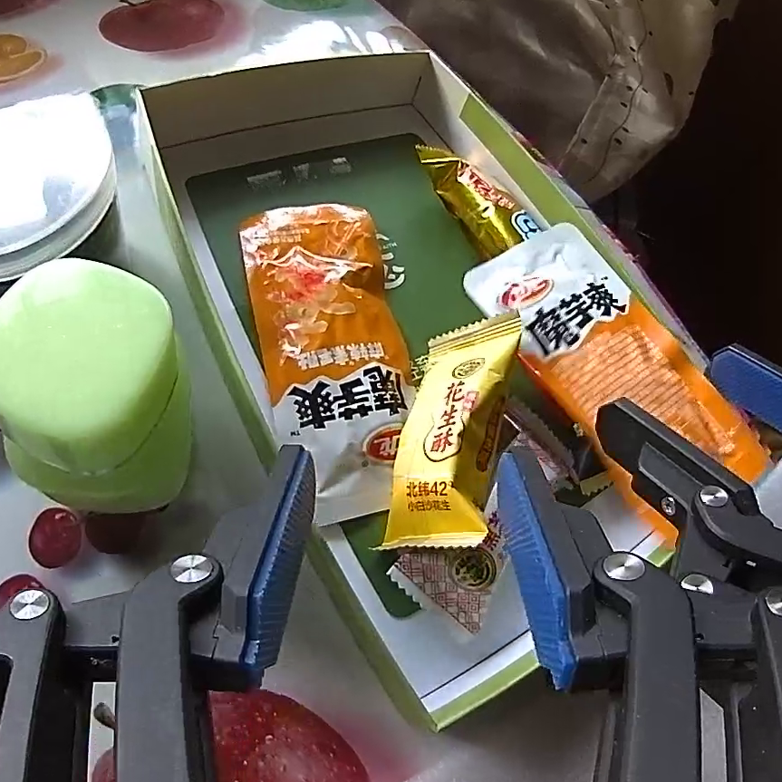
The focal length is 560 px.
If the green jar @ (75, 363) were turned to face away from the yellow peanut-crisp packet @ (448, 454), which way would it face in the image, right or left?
left
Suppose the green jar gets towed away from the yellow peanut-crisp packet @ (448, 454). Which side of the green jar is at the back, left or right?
right
